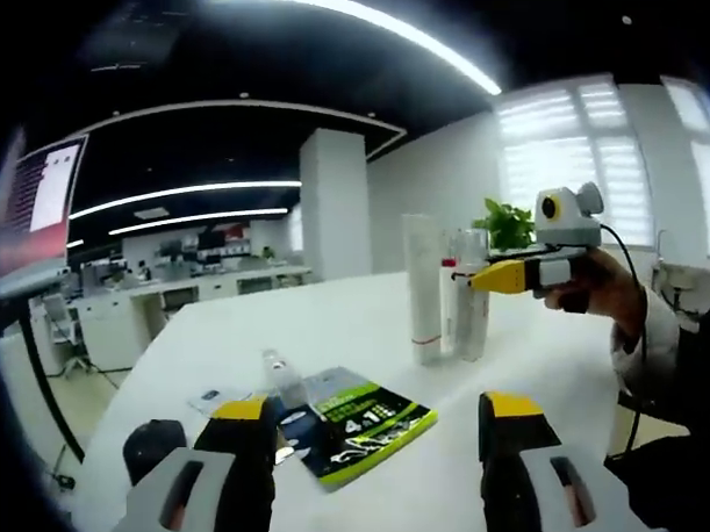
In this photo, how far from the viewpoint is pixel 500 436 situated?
0.203 feet

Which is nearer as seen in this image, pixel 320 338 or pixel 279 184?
pixel 320 338

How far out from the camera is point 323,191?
2.854 m

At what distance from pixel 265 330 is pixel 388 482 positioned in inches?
16.58

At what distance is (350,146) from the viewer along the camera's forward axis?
299.8 cm

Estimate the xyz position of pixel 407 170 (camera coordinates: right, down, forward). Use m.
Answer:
(0.745, -1.422, 3.379)

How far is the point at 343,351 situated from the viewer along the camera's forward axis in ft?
1.153

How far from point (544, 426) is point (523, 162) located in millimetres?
2790

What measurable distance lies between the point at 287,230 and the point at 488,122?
470.9 cm

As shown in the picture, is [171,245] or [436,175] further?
[171,245]

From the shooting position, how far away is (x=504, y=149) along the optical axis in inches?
83.16

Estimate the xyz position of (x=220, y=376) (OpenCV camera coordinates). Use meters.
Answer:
(-0.186, 0.145, 0.273)

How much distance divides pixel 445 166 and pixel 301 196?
1.959m

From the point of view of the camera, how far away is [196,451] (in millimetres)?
50

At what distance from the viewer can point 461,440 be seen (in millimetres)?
140

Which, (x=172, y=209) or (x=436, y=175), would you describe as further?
(x=172, y=209)

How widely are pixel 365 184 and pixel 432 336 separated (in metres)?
3.049

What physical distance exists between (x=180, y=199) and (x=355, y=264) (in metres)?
4.320

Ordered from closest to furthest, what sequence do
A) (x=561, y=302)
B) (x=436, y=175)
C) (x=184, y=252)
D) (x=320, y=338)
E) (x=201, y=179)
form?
(x=561, y=302), (x=320, y=338), (x=436, y=175), (x=201, y=179), (x=184, y=252)

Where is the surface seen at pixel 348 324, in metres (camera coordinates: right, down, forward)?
(-0.015, 0.118, 0.486)

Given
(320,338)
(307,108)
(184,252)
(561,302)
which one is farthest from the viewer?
(184,252)

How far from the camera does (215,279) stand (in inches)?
83.42

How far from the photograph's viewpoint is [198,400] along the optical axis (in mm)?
211
